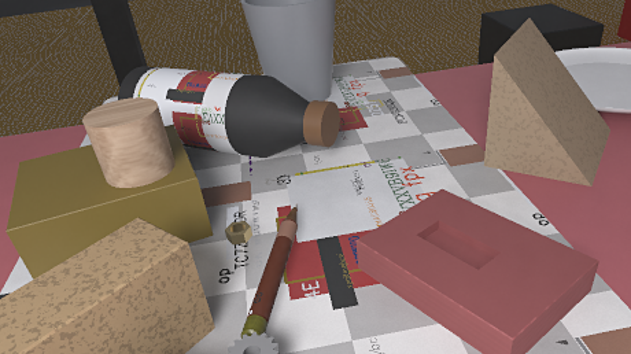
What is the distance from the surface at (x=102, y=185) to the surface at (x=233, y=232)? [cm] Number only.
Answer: 7.5
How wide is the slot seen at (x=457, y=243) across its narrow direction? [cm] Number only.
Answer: 1.7
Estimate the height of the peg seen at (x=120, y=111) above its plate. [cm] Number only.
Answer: 3.5
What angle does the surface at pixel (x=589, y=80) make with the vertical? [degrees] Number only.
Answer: 90
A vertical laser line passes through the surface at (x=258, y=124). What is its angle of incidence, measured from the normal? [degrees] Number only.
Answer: 76
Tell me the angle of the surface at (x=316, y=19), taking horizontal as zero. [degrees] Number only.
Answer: 82
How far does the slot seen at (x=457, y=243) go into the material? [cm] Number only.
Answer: 0.6
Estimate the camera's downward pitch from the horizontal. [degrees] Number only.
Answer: 30
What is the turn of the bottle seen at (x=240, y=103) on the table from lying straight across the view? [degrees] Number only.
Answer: 26
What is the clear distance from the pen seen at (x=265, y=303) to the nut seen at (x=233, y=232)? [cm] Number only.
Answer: 1.7
